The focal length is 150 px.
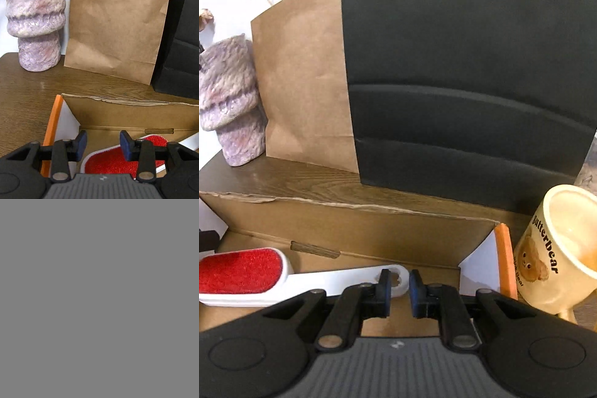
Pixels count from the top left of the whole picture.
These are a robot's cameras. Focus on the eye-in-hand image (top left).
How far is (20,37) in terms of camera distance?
0.796 feet

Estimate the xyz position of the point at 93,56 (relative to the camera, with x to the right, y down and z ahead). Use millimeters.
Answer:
(-14, -95, 317)

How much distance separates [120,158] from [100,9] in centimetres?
26.8

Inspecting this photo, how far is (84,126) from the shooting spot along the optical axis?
0.23 meters

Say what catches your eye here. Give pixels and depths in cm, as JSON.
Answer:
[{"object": "brown paper bag", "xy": [116, 23], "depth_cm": 26.3}, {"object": "box", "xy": [144, 115], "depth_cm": 21.4}, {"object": "purple stone vase", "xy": [35, 17], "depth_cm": 22.2}, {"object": "brush handle", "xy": [195, 140], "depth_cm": 20.5}]

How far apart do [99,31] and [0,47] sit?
0.36 meters

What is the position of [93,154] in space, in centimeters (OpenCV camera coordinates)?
(-0.8, 6.7, 17.0)

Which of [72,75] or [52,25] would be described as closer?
[52,25]

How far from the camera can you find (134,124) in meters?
0.23

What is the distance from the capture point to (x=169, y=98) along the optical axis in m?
0.31

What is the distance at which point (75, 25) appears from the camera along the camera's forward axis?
29.2cm

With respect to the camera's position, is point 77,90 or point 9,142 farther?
point 77,90

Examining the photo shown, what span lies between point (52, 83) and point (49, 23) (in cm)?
12.6

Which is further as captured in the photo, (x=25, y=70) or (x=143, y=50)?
(x=25, y=70)

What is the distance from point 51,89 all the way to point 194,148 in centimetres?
28.5

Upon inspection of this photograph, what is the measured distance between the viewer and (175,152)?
8.0 cm

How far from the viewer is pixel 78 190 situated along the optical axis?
1.99 inches

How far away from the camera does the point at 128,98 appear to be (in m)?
0.29
